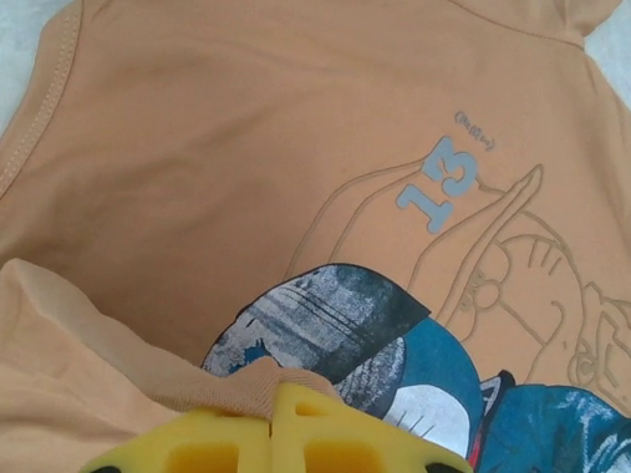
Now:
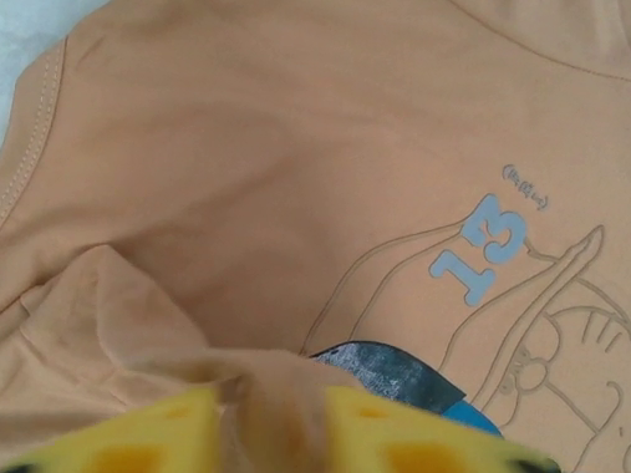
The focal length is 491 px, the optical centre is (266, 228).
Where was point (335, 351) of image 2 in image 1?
[316, 272]
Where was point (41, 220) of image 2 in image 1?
[60, 158]
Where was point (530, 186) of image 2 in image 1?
[479, 129]
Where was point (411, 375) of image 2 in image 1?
[383, 293]
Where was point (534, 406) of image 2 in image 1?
[490, 322]
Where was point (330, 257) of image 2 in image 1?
[310, 190]
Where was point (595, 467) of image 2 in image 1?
[544, 375]
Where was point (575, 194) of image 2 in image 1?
[517, 137]
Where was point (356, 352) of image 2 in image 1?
[335, 273]
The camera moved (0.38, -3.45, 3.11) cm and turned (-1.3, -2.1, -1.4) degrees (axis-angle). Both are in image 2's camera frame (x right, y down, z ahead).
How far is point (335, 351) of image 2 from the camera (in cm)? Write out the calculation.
Same point in image 1: (316, 272)
Lens distortion: small
Without the rotation = (316, 272) rotated by (1.3, 2.1, 1.4) degrees = (333, 262)
Disparity in y = 262 − 351 = -89 px
Pixels from centre = 262 − 228 = 34 px
Depth = (focal length × move down − pixels from centre × move ahead) ÷ disparity = (491 × (-3.45) − 34 × 3.11) ÷ (-89) = (-1693.95 − 105.74) ÷ (-89) = -1799.69 ÷ (-89) = 20.2 cm
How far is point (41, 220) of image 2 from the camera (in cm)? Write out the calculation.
Same point in image 1: (60, 158)
Lens distortion: small
Without the rotation = (60, 158) rotated by (1.3, 2.1, 1.4) degrees = (82, 143)
Disparity in y = 143 − 220 = -77 px
Pixels from centre = 143 − 228 = -85 px
Depth = (focal length × move down − pixels from centre × move ahead) ÷ disparity = (491 × (-3.45) − (-85) × 3.11) ÷ (-77) = (-1693.95 − (-264.35)) ÷ (-77) = -1429.6 ÷ (-77) = 18.6 cm
